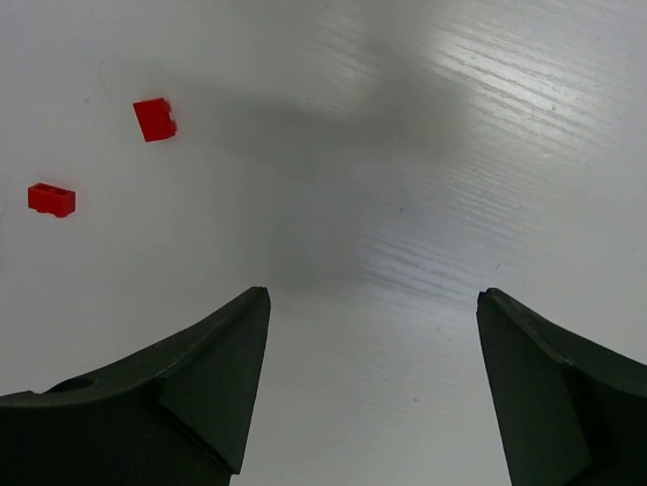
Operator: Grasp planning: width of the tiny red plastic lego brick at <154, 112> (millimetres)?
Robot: 12 mm.
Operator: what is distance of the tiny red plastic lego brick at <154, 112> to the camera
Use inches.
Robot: 7.1 in.
